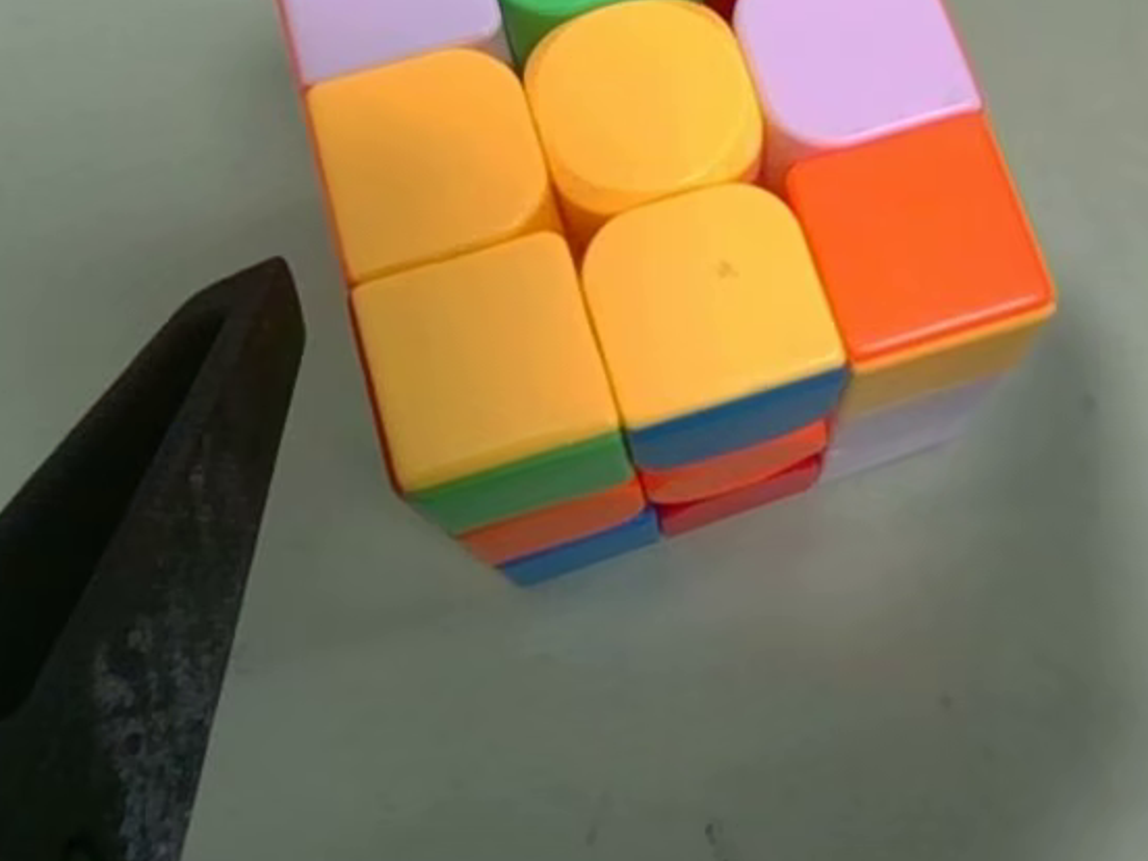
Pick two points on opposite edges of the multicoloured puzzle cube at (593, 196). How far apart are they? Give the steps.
Physical size ≈ 5.5 cm
Endpoints: (341, 264), (978, 93)
Size in pixels = √((978 - 341)² + (264 - 93)²) = 660 px
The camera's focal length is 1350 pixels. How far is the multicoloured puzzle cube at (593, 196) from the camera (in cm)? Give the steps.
Distance from the camera = focal length · physical size / size in pixels = 1350 · 5.5 / 660 = 11.2 cm
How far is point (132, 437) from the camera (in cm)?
9.5
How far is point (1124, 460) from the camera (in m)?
0.162
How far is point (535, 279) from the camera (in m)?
0.109
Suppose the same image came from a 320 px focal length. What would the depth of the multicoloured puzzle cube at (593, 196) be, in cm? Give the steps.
Distance from the camera = focal length · physical size / size in pixels = 320 · 5.5 / 660 = 2.7 cm
